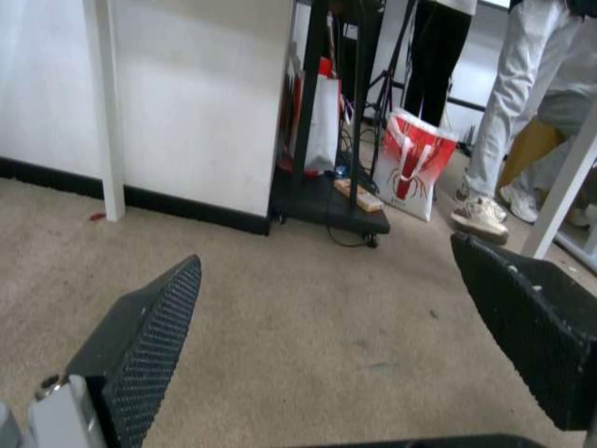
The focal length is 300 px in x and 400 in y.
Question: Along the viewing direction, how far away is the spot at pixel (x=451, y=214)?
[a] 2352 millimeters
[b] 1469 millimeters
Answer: [b]

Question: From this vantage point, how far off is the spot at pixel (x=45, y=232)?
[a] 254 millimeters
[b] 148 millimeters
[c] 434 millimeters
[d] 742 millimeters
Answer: [d]

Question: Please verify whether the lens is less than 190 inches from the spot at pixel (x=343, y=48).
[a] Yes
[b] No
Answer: [a]

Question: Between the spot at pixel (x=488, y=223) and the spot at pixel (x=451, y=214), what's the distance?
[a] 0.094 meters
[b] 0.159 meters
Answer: [b]

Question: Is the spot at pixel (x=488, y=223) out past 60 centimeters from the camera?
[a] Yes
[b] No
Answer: [a]

